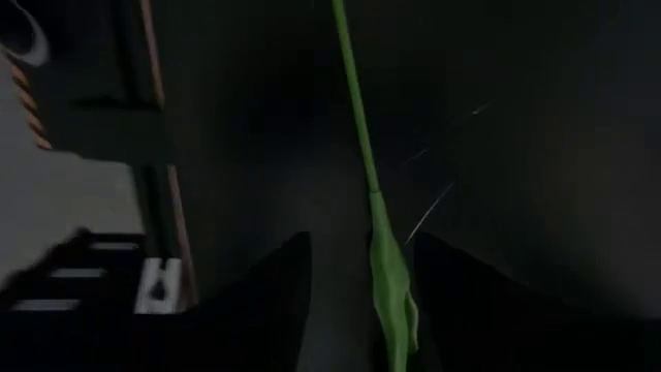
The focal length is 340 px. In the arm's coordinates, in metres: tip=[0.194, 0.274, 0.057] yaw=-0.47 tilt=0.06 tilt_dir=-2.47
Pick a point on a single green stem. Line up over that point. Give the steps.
Single green stem: pixel (356, 114)
Going straight down, the gripper lands at: (358, 180)
Gap right in the picture ≈ -0.002 m
Gap up in the picture ≈ 0.032 m
Picture right, in the arm's axes = (cos(yaw), sin(yaw)) = (cos(-0.47), sin(-0.47)) = (0.892, -0.453)
Picture up, in the arm's axes = (-sin(yaw), cos(yaw)) = (0.453, 0.892)
Move = gap right · picture right + gap up · picture up = -0.002 · (0.892, -0.453) + 0.032 · (0.453, 0.892) = (0.013, 0.029) m
New position = tip + move = (0.194, 0.274) + (0.013, 0.029) = (0.207, 0.303) m
Length of the move = √(0.013² + 0.029²) = 0.032 m
Lined up already (within 0.02 m)? 0.032 ≥ 0.02, so no
